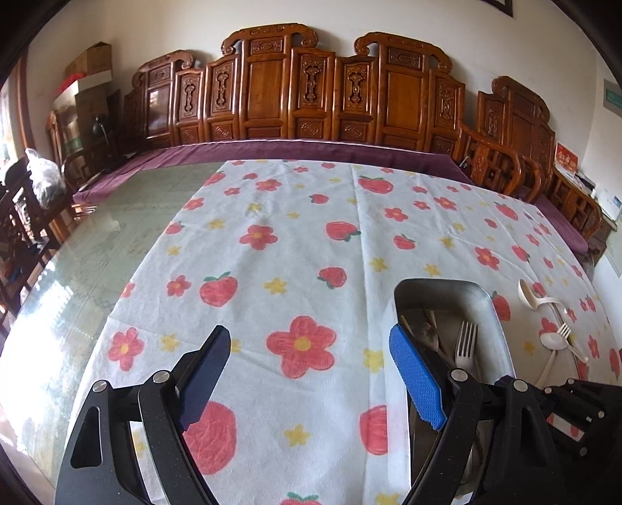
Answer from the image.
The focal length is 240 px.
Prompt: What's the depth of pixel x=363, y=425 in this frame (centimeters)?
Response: 17.3 cm

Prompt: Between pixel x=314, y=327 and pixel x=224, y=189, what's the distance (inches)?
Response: 14.1 in

